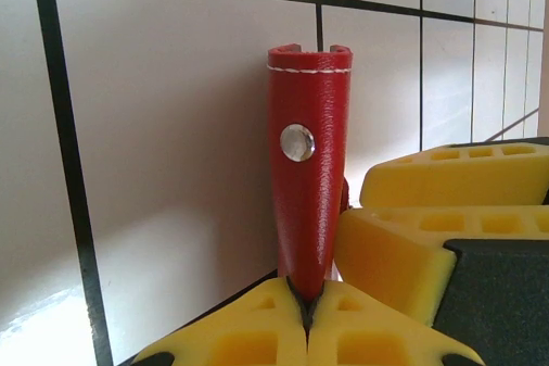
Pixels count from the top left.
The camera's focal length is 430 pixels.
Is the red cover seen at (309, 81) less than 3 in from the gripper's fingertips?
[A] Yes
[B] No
A
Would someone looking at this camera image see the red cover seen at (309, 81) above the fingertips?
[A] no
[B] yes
B
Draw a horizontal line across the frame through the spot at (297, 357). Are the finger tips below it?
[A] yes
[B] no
B
